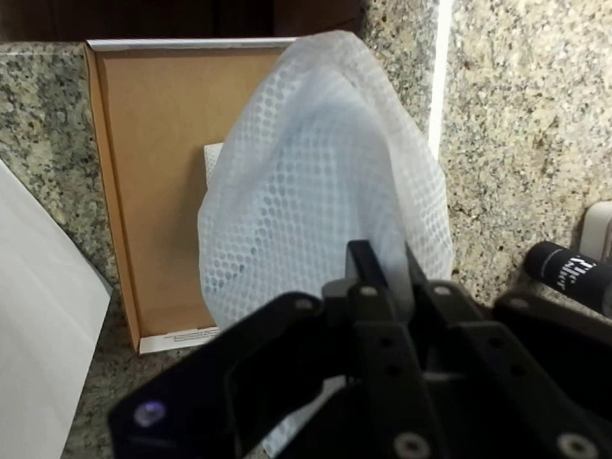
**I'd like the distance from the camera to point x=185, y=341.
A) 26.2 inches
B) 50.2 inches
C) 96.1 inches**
A) 26.2 inches

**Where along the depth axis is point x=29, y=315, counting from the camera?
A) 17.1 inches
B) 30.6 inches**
A) 17.1 inches

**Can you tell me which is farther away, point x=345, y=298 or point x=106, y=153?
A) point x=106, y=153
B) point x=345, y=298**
A) point x=106, y=153

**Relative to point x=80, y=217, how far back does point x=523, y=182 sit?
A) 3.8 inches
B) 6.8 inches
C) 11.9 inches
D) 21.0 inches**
B) 6.8 inches

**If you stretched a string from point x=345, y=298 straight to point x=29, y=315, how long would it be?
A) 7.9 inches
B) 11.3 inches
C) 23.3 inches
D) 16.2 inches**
D) 16.2 inches

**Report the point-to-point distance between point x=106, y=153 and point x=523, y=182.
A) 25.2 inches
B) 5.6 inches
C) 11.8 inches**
A) 25.2 inches

